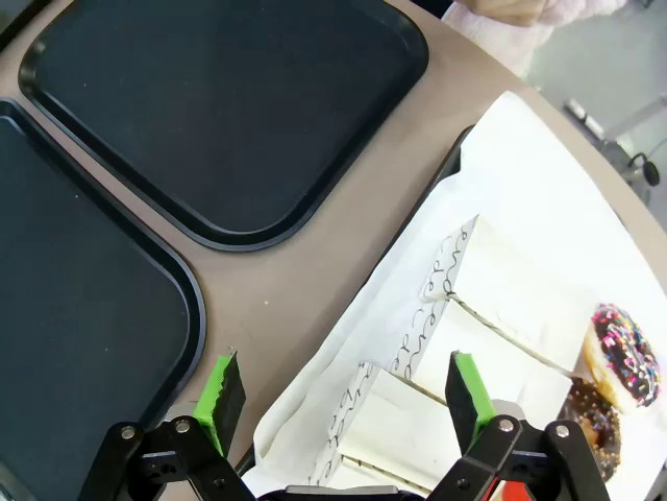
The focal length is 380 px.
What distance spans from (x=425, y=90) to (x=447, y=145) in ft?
0.17

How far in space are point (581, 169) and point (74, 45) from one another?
1.526ft

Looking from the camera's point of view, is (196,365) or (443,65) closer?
(196,365)

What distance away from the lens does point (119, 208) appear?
24.0 centimetres

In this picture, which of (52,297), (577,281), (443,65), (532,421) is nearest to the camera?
(532,421)

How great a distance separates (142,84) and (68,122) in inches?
2.85

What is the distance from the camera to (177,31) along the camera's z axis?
0.27m

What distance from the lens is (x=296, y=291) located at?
0.25 metres

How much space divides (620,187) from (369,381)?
1.067 ft

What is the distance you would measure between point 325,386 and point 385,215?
0.415 feet

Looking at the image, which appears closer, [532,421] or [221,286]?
[532,421]

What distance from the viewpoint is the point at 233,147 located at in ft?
0.84

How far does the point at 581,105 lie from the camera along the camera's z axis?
1.28 metres

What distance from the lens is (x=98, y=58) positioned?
256 millimetres

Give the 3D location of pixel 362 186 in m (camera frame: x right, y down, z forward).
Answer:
(0.020, -0.051, 0.264)

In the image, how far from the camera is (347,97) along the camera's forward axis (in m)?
0.27

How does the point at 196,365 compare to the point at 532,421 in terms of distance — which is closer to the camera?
the point at 532,421

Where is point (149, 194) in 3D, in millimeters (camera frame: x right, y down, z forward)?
(-131, -45, 244)

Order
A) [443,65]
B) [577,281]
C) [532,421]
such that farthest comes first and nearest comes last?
[443,65] > [577,281] > [532,421]

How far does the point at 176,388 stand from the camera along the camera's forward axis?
0.22 meters

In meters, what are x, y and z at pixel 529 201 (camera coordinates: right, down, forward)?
(0.144, -0.041, 0.250)

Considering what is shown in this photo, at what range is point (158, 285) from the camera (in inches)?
9.24

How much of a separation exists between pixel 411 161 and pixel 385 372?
15.7 cm
